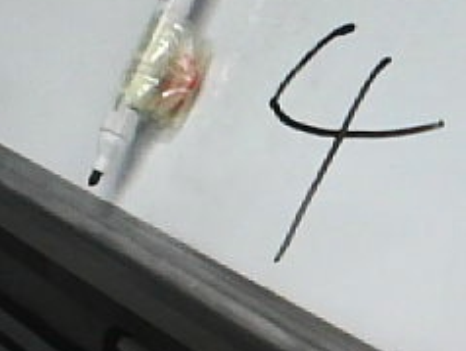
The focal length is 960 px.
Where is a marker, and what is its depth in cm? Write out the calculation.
Location: (163, 48)
Opposite edges: (137, 50), (198, 77)
Size in pixels = sqrt((198 - 137)^2 + (77 - 50)^2) = 67 px
True size ≈ 3.0 cm
Depth = focal length * true size / size in pixels = 960 * 3.0 / 67 = 43.0 cm
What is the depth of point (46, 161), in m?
0.49
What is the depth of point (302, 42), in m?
0.42
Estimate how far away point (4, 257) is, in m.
0.66
